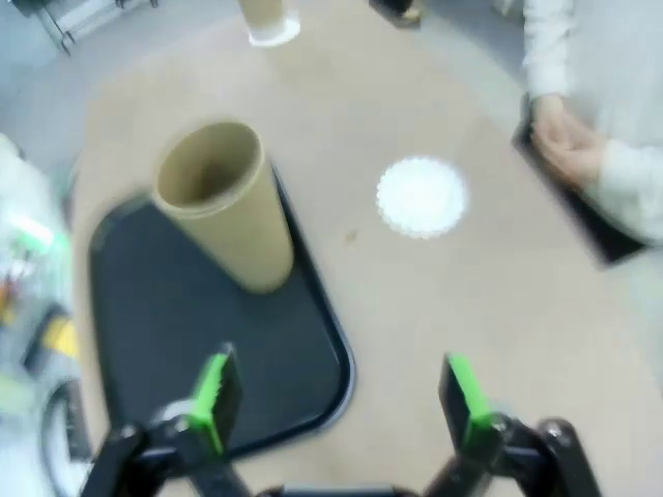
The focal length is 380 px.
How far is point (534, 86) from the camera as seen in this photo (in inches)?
17.72

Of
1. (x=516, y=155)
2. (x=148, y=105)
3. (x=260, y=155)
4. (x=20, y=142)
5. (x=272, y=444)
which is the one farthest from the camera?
(x=20, y=142)

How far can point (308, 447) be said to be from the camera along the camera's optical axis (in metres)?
0.304

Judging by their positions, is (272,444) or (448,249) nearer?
(272,444)

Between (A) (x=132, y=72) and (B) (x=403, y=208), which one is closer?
(B) (x=403, y=208)

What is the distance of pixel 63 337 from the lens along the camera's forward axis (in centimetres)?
52.1

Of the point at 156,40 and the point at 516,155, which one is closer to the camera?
the point at 516,155

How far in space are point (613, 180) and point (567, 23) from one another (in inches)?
9.37

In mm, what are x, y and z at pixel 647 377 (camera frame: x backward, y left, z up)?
(-281, -333, -124)

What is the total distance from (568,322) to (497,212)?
0.141 metres

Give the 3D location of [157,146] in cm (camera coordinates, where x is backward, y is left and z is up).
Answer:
(-49.6, 25.8, 16.7)

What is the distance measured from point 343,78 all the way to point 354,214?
0.779ft

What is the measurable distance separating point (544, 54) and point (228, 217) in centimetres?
49.9

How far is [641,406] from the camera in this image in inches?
10.61

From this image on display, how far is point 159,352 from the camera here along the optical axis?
0.357 m

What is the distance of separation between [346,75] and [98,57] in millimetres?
3165

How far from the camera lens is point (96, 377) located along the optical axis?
0.350 metres

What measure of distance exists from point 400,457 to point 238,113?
0.473 m

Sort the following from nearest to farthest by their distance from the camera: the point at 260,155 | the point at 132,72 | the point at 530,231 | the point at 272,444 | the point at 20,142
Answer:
the point at 260,155 < the point at 272,444 < the point at 530,231 < the point at 132,72 < the point at 20,142

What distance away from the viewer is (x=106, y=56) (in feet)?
7.914

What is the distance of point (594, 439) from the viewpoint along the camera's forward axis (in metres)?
0.267

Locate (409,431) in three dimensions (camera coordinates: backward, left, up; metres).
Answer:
(-0.301, -0.067, -0.150)

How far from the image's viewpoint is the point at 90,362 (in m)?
0.358
